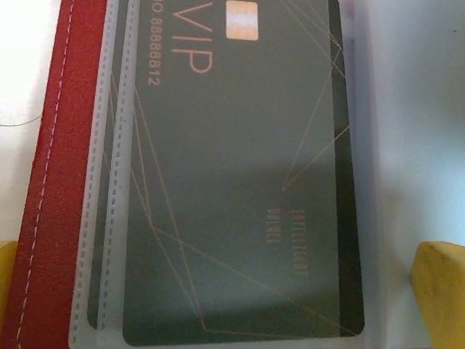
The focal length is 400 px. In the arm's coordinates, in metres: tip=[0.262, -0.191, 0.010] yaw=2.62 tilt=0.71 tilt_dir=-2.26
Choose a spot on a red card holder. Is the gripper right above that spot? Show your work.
Red card holder: pixel (40, 293)
Where the gripper would land: (218, 260)
Gap right in the picture ≈ -0.040 m
Gap up in the picture ≈ -0.007 m
Picture right, in the arm's axes = (cos(yaw), sin(yaw)) = (cos(2.62), sin(2.62)) = (-0.867, 0.498)
Picture up, in the arm's axes = (-sin(yaw), cos(yaw)) = (-0.498, -0.867)
Move = gap right × picture right + gap up × picture up = -0.040 × (-0.867, 0.498) + (-0.007) × (-0.498, -0.867) = (0.038, -0.014) m
Target = tip + move = (0.262, -0.191) + (0.038, -0.014) = (0.300, -0.205) m
Distance to move = √(0.038² + (-0.014)²) = 0.040 m
Lined up (within 0.02 m)? 0.040 ≥ 0.02, so no
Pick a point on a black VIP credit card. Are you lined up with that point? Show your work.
Black VIP credit card: pixel (241, 249)
Where the gripper would land: (218, 260)
Gap right in the picture ≈ 0.004 m
Gap up in the picture ≈ 0.002 m
Picture right, in the arm's axes = (cos(yaw), sin(yaw)) = (cos(2.62), sin(2.62)) = (-0.867, 0.498)
Picture up, in the arm's axes = (-sin(yaw), cos(yaw)) = (-0.498, -0.867)
Move = gap right × picture right + gap up × picture up = 0.004 × (-0.867, 0.498) + 0.002 × (-0.498, -0.867) = (-0.004, 0.000) m
Target = tip + move = (0.262, -0.191) + (-0.004, 0.000) = (0.258, -0.191) m
Distance to move = √((-0.004)² + 0.000²) = 0.004 m
Lined up (within 0.02 m)? 0.004 < 0.02, so yes
